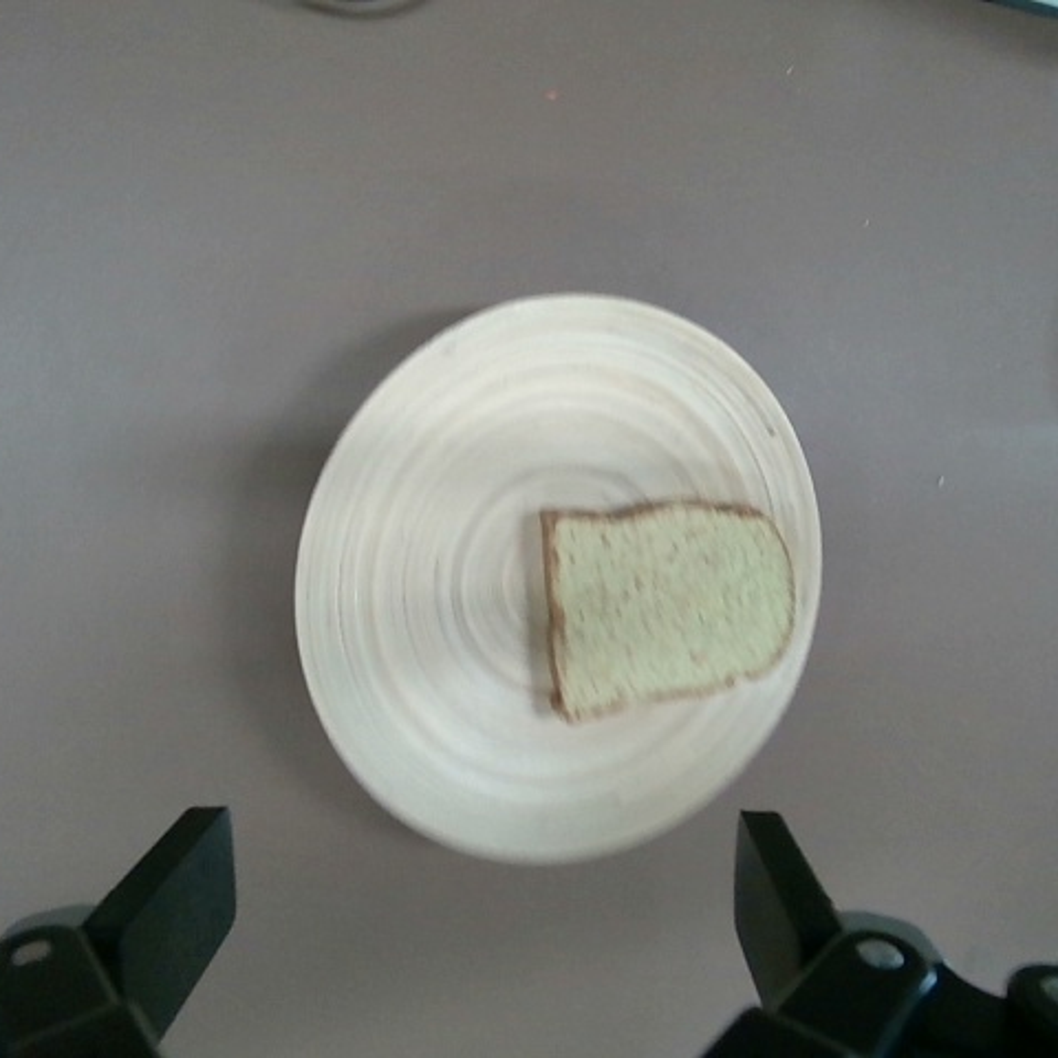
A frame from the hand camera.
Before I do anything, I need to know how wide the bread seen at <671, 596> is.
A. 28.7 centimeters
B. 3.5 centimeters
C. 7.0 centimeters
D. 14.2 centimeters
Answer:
D.
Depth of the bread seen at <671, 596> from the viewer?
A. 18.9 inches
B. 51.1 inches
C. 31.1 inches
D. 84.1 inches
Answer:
A.
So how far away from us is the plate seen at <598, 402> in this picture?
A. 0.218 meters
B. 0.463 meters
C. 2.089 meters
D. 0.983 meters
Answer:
B.
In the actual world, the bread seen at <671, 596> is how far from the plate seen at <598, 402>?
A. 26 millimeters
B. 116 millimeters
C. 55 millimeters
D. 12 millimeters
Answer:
B.
